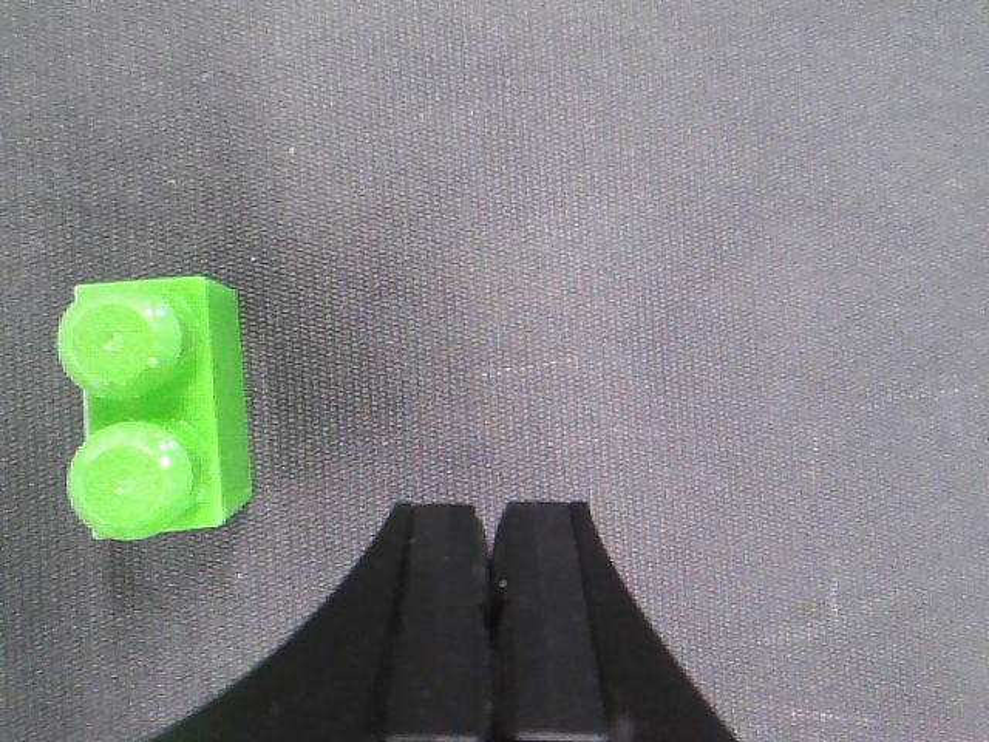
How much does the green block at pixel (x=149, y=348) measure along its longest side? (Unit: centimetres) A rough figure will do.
Estimated 6 cm.
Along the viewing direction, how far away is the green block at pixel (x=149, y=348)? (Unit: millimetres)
The green block at pixel (x=149, y=348) sits about 174 mm away.
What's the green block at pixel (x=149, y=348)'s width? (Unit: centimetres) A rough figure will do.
Roughly 4 cm.
